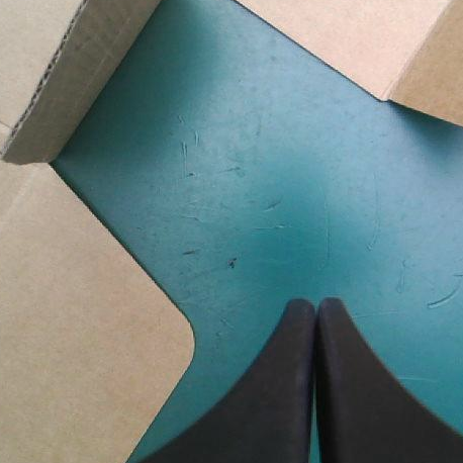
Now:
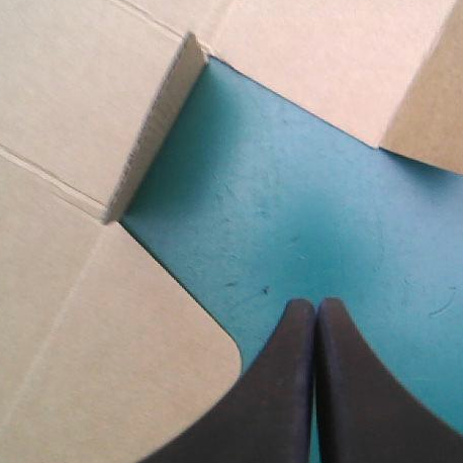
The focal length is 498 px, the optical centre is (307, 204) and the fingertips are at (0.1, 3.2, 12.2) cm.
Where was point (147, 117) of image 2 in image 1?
[76, 13]
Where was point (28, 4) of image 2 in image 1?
out of view
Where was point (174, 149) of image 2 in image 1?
[131, 81]
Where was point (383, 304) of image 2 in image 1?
[374, 289]
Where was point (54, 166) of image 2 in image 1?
out of view
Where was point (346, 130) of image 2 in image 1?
[349, 76]
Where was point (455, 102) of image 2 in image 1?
out of view
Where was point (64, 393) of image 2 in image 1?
out of view
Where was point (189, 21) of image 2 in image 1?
out of view
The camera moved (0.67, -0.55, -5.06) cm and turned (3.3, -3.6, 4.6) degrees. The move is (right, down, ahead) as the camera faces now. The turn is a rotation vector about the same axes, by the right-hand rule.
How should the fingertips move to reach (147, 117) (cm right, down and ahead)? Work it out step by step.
Same point in image 1: (76, 13)
Lens distortion: small
With the camera's turn undone = (76, 13) rotated by (-3.3, 3.6, -4.6) degrees = (104, 67)
Parallax in y = 67 - 117 = -50 px
Pixels from centre = 67 - 204 = -137 px
Depth = (focal length * move down - pixels from centre * move ahead) / parallax = (498 * (-0.55) - (-137) * (-5.06)) / (-50) = (-273.9 - 693.22) / (-50) = -967.12 / (-50) = 19.3 cm
Right of the camera = (x - centre x) * depth / focal length = (147 - 307) * 19.3 / 498 = -6.2 cm
Down from the camera = (y - centre y) * depth / focal length = (117 - 204) * 19.3 / 498 = -3.4 cm
Offset = (right, down, depth) - fingertips = (-6.2, -3.4, 19.3) - (0.1, 3.2, 12.2) = (-6.3, -6.6, 7.1) cm
Between the fingers? no
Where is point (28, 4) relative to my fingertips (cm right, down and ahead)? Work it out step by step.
Same point in image 1: out of view, so can't triangulate
Estimated depth: about 26.7 cm
Right of the camera: about -14.8 cm
Down from the camera: about -10.6 cm
Offset = (right, down, depth) - fingertips = (-14.8, -10.6, 26.7) - (0.1, 3.2, 12.2) = (-14.9, -13.8, 14.5) cm
Between the fingers? no
